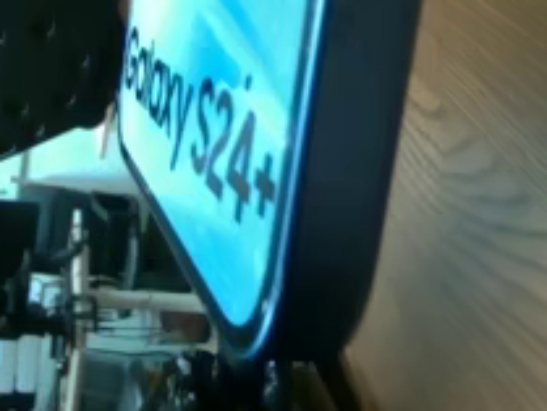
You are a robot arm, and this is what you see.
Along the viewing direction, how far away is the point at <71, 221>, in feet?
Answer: 9 ft.
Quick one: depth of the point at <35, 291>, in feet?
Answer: I'd estimate 8 ft.
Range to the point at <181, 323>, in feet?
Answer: The depth is 9 ft.
